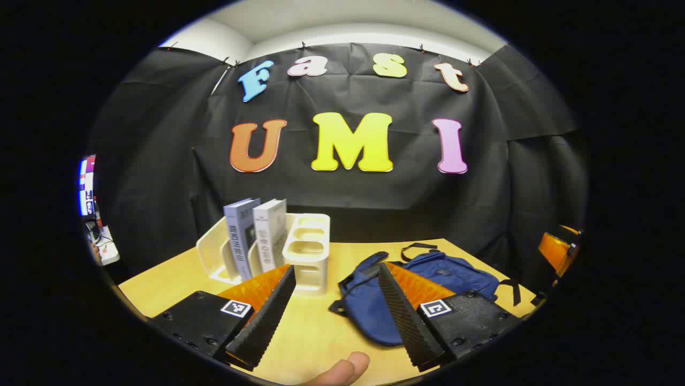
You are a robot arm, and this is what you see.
Which is nearest the camera out of the white book located at (270, 233) and the spot at (263, 110)?
a) the spot at (263, 110) b) the white book located at (270, 233)
b
Which is nearest the camera out of the spot at (299, 283) and the spot at (485, 165)?
a) the spot at (299, 283) b) the spot at (485, 165)
a
Which is nearest the camera out of the spot at (409, 73) and the grey-blue book located at (241, 236)?
a) the spot at (409, 73) b) the grey-blue book located at (241, 236)
b
